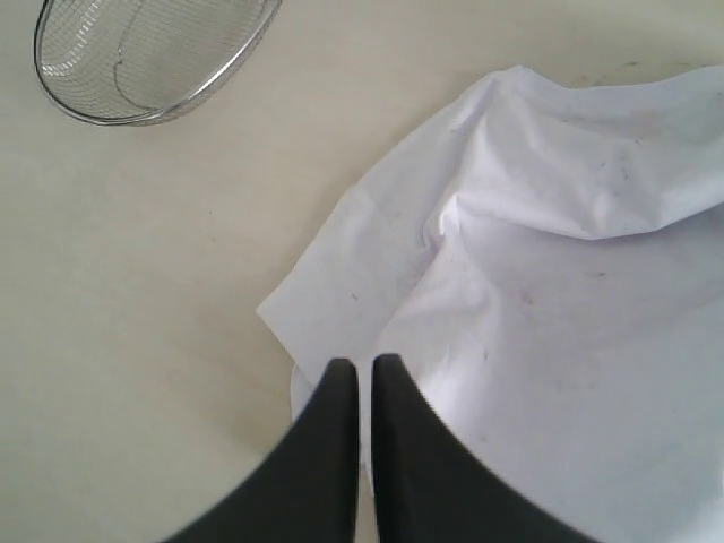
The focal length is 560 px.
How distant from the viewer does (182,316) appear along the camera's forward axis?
450 millimetres

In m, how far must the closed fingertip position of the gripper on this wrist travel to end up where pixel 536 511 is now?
0.06

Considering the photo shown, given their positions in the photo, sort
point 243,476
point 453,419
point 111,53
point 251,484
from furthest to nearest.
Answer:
point 111,53 > point 243,476 > point 453,419 > point 251,484

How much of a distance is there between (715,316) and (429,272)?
0.561 ft

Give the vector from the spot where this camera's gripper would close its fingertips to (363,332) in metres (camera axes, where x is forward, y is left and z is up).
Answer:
(0.273, -0.001, -0.026)

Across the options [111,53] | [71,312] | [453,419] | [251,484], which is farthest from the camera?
[111,53]

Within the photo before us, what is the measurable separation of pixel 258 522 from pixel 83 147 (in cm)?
57.4

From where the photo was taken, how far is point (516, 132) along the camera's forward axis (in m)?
0.42

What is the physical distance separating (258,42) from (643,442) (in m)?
0.46

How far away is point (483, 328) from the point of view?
1.079 feet

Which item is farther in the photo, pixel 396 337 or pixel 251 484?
pixel 396 337

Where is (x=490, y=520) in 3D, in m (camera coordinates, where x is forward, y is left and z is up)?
(0.063, -0.014, -0.031)

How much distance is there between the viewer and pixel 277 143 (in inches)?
19.29

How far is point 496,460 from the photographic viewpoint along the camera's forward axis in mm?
311

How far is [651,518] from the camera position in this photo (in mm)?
240

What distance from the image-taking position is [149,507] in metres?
0.40

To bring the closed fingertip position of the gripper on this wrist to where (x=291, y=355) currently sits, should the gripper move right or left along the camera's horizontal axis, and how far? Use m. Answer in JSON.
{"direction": "left", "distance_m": 0.051}

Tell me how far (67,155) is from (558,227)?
46.9 cm

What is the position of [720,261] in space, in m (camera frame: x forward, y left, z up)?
(0.347, -0.222, -0.009)

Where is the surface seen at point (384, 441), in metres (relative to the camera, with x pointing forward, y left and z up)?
(0.086, -0.004, -0.030)

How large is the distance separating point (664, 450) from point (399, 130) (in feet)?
0.97

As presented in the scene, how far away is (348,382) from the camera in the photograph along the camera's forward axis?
10.3 centimetres

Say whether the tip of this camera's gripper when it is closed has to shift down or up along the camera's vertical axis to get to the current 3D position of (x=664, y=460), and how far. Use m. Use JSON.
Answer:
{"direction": "down", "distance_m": 0.062}

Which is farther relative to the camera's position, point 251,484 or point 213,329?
point 213,329

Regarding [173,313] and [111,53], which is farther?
[111,53]

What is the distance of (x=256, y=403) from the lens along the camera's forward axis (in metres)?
0.40

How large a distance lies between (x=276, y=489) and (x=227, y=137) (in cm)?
47.0
